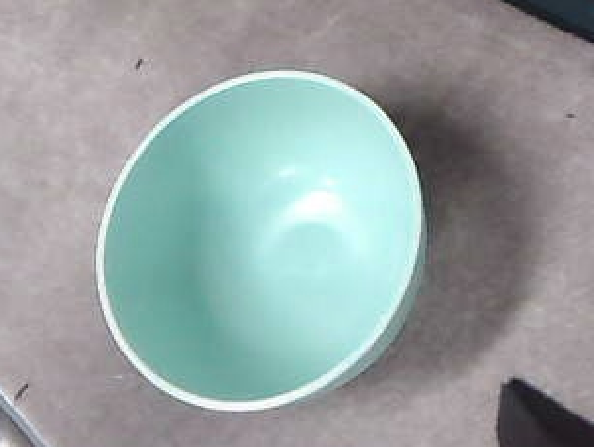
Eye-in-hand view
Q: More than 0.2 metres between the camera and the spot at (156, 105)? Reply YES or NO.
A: YES
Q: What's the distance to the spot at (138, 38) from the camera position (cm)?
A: 41.8 centimetres
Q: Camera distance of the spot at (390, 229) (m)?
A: 0.331 metres
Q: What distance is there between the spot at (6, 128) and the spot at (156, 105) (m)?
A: 0.085 metres
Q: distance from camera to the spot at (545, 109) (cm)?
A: 33.2 centimetres
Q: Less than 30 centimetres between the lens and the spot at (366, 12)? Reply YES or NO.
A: NO
